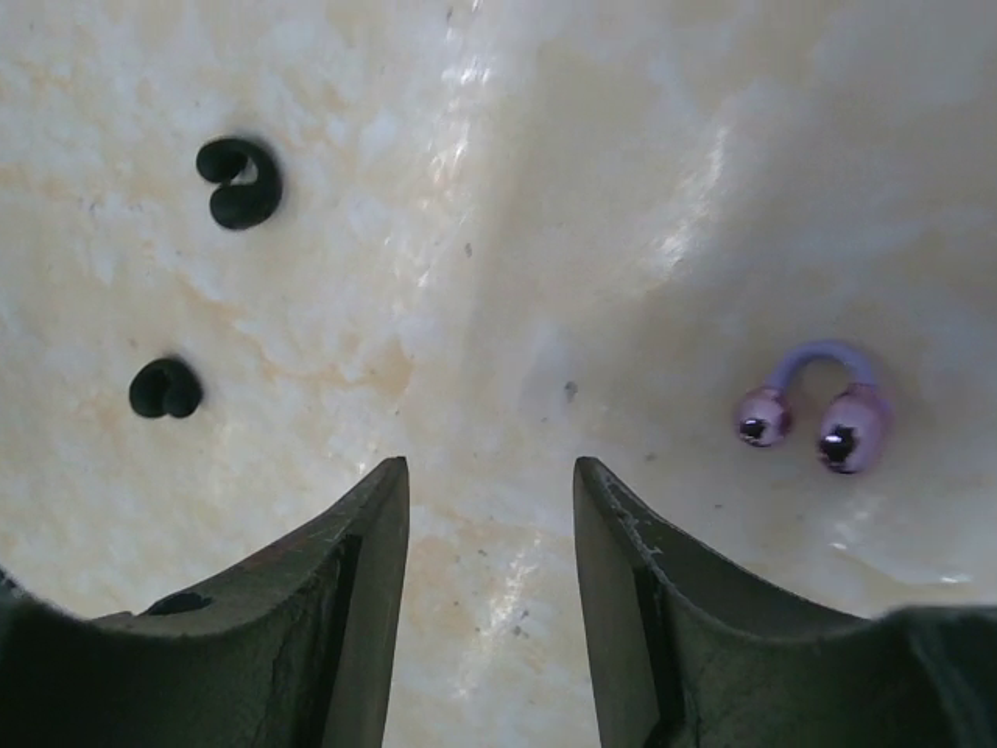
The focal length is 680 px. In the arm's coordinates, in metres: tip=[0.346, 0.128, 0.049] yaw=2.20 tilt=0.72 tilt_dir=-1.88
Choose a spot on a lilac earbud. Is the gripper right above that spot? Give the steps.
Lilac earbud: at (856, 419)
Spot straight below the gripper: (552, 423)
Gap right in the picture ≈ 0.069 m
Gap up in the picture ≈ 0.019 m
Picture right, in the arm's axes = (cos(yaw), sin(yaw)) = (cos(2.20), sin(2.20)) = (-0.589, 0.808)
Picture up, in the arm's axes = (-sin(yaw), cos(yaw)) = (-0.808, -0.589)
Move = gap right · picture right + gap up · picture up = 0.069 · (-0.589, 0.808) + 0.019 · (-0.808, -0.589) = (-0.056, 0.045) m
Target = tip + move = (0.346, 0.128) + (-0.056, 0.045) = (0.290, 0.173) m
Length of the move = √((-0.056)² + 0.045²) = 0.072 m
Lined up (within 0.02 m)? 0.072 ≥ 0.02, so no
